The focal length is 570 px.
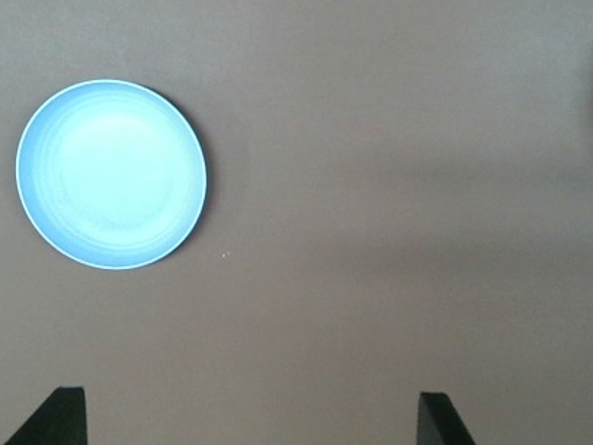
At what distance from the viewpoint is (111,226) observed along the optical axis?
1.992 feet

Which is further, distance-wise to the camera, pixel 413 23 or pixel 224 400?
pixel 224 400

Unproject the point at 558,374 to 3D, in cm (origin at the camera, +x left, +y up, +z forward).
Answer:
(-30.6, -17.7, 66.2)

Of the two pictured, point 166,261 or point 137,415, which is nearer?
point 166,261

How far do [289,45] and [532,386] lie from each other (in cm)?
47.7

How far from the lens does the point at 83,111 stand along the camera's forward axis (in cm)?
57.8

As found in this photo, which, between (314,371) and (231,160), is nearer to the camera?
(231,160)

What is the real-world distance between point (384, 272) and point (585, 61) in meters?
0.306

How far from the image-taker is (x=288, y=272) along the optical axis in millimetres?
630

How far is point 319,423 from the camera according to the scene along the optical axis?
0.671 meters

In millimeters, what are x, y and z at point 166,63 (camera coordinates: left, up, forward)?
(135, 166, 579)

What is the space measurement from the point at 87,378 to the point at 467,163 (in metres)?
0.495

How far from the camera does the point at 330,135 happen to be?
599 mm

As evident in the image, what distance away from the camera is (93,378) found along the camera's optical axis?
0.654m

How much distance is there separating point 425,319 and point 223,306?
9.04 inches

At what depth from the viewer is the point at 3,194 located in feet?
1.985

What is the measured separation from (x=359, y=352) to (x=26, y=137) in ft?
1.412

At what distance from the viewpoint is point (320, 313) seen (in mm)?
641

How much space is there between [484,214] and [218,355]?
338 millimetres

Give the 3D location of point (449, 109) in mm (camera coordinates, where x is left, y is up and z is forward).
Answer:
(-162, 119, 595)

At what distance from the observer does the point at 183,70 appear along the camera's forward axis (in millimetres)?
581
